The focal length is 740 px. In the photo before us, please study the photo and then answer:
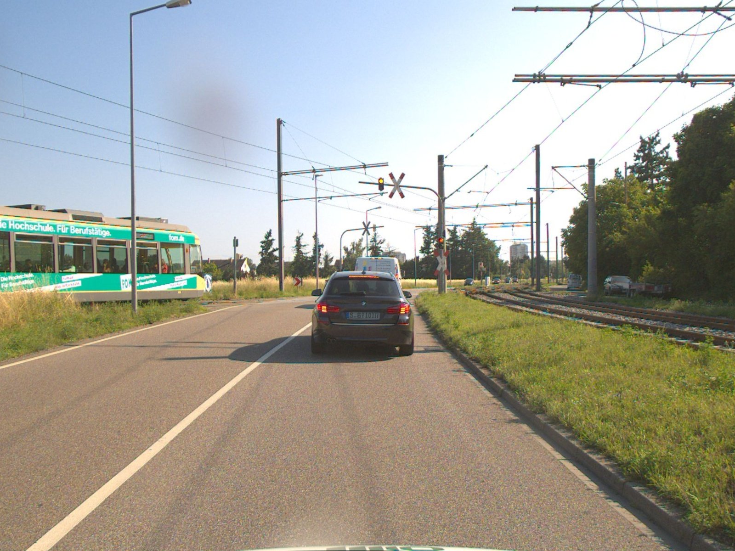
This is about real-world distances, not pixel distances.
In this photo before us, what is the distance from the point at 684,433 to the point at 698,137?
1572 inches

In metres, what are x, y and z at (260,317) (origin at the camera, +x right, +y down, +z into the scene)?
(-3.30, 1.23, 22.79)

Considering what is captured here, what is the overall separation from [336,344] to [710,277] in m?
31.2

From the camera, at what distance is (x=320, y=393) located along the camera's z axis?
911 centimetres

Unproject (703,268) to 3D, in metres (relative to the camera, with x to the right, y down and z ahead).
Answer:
(18.52, -0.35, 41.47)

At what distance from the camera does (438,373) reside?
11.2 m

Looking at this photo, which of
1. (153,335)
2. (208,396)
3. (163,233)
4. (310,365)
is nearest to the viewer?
(208,396)

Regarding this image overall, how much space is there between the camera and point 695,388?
7.26 metres

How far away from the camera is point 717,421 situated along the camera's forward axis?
602 cm

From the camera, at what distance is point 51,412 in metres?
7.79

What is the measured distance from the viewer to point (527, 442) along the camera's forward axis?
6.77 m

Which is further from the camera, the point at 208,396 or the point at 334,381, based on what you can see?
the point at 334,381

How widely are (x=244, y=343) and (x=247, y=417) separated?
7563 mm

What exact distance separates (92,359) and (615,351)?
26.9 feet

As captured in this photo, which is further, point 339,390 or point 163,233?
point 163,233

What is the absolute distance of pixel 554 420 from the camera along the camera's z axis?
729 cm

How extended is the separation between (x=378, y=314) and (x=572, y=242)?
61412 millimetres

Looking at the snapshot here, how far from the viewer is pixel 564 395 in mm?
7865

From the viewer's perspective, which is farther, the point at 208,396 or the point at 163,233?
the point at 163,233

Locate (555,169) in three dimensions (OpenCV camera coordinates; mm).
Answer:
(10173, -5478, 40542)

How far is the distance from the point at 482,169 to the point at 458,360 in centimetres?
2917

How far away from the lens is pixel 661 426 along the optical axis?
6101 mm

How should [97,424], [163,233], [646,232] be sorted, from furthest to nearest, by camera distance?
[646,232], [163,233], [97,424]
